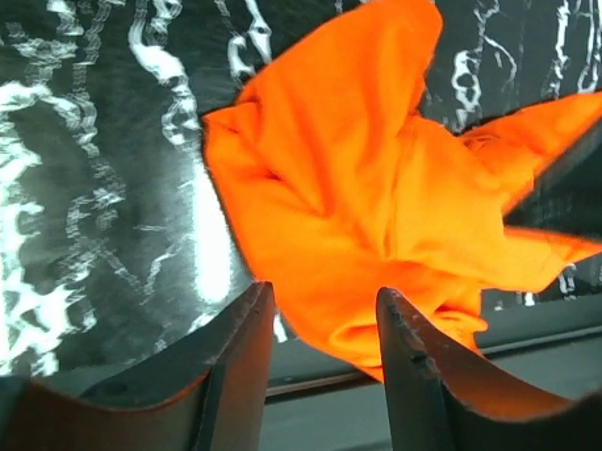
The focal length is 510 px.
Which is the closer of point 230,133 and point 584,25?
point 230,133

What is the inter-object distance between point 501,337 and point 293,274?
0.218 meters

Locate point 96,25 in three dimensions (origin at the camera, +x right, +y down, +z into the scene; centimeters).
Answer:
(-11.0, -10.7, 28.1)

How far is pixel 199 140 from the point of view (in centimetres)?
30.9

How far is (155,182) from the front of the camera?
304 mm

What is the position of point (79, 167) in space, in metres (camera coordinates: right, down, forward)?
(-0.121, -0.032, 0.288)

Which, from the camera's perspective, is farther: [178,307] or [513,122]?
[513,122]

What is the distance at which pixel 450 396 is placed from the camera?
0.218ft

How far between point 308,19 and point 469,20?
12.9 cm

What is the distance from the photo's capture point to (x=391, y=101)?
299mm

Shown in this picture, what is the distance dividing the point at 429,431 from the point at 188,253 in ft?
0.848

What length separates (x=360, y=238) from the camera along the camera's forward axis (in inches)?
12.59

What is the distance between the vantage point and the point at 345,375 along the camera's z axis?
375 millimetres

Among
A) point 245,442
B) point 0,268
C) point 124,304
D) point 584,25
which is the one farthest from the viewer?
point 584,25

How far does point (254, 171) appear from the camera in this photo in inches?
12.16

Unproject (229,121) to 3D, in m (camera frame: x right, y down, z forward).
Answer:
(-0.041, -0.060, 0.299)

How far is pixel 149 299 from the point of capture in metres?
0.312

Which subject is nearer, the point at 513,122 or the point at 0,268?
the point at 0,268

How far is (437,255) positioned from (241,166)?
0.459ft

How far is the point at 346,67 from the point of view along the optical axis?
0.996ft

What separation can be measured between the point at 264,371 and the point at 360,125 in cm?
20.1

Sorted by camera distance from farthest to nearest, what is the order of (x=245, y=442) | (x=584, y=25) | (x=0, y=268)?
(x=584, y=25)
(x=0, y=268)
(x=245, y=442)

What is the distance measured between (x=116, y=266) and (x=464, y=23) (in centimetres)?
29.1
